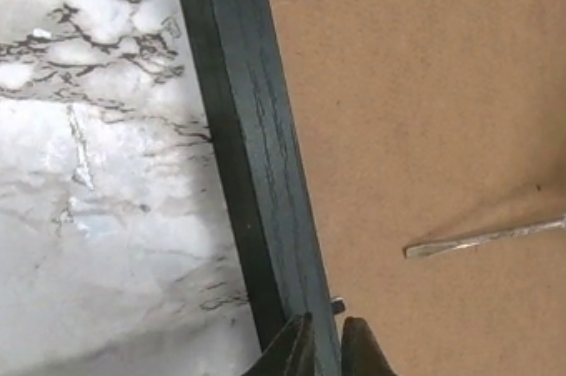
Laterally, the brown backing board at pixel (510, 17) lies away from the gripper tips by six centimetres to the right.
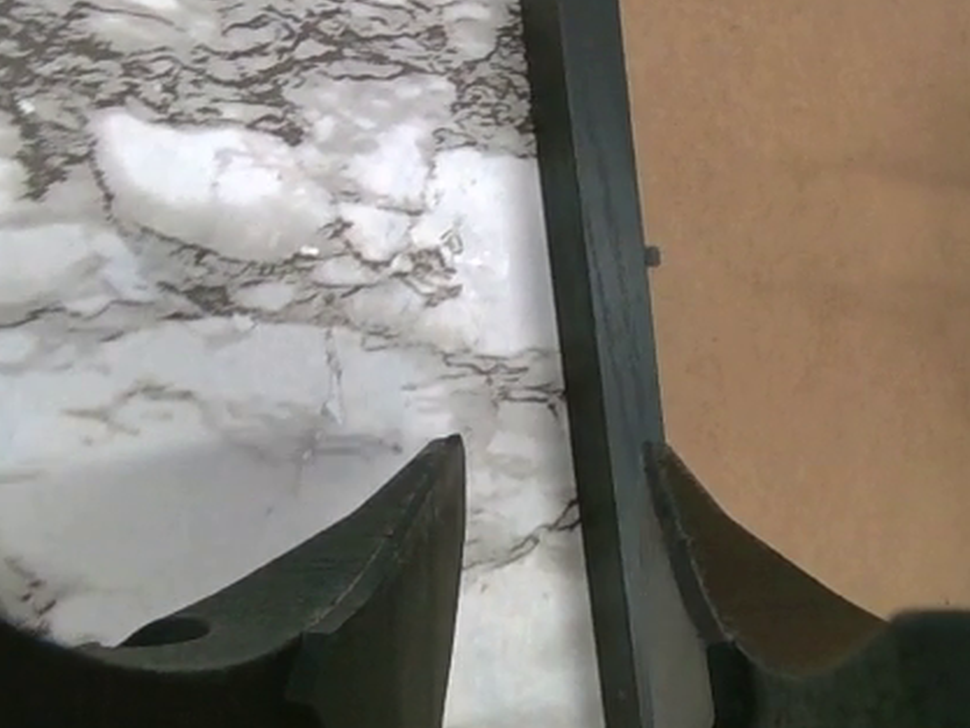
Laterally, the brown backing board at pixel (926, 73) lies away from the gripper tips by ten centimetres to the right.
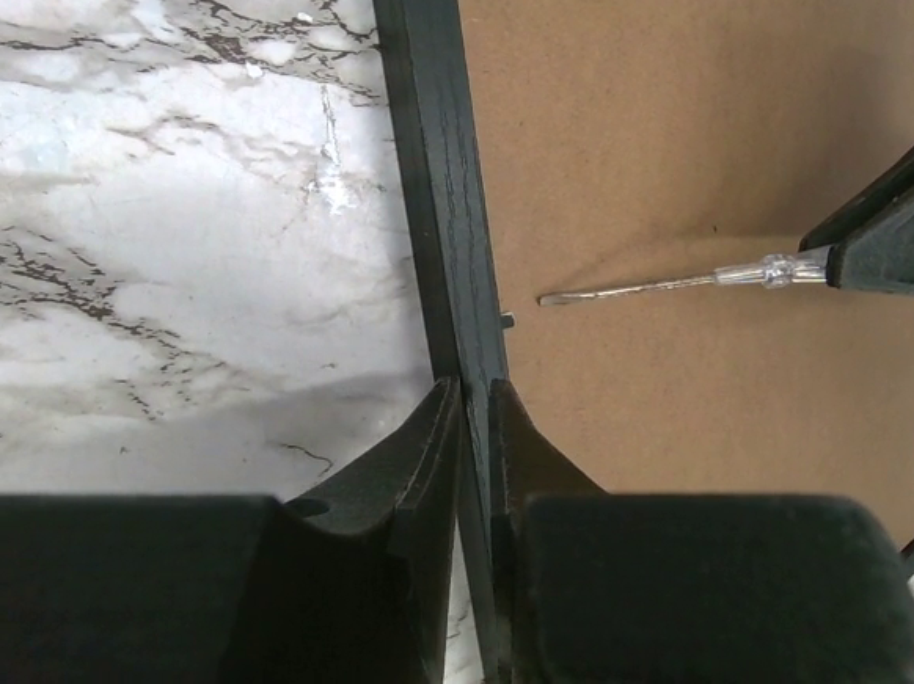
Laterally, the brown backing board at pixel (688, 94) lies away from the gripper tips by seven centimetres to the right.
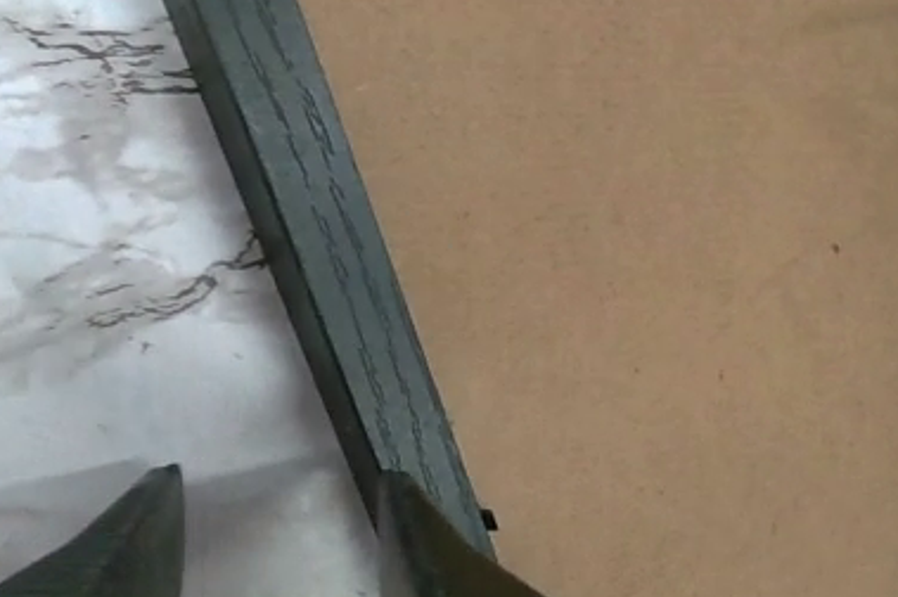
Laterally, the brown backing board at pixel (728, 221) lies away from the gripper tips by eight centimetres to the right.
